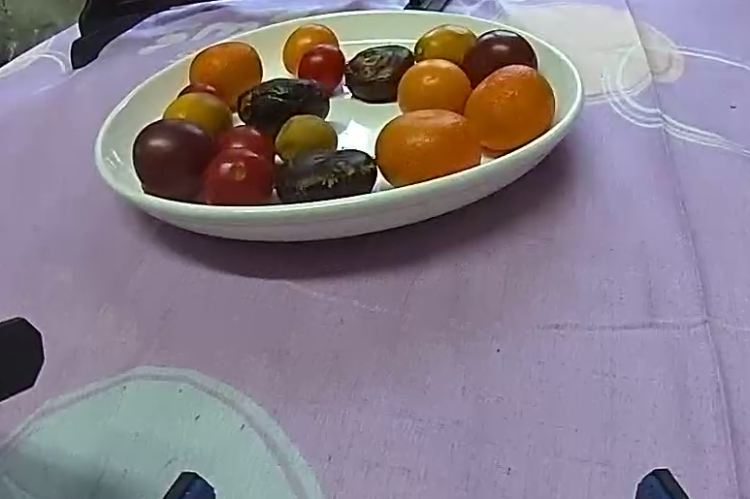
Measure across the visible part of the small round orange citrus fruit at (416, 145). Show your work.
Physical span ~ 4.1 cm
Endpoints: (375, 157), (471, 131)
Apparent span = sqrt((471 - 375)**2 + (157 - 131)**2) = 99 px
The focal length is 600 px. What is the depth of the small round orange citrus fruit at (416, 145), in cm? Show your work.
Distance = focal length * physical span / apparent span = 600 * 4.1 / 99 = 24.8 cm
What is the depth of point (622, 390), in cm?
18.8
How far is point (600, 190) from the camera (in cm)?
26.4
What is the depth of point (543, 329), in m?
0.208
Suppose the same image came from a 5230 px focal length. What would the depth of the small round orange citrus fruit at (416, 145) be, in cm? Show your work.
Distance = focal length * physical span / apparent span = 5230 * 4.1 / 99 = 216.6 cm
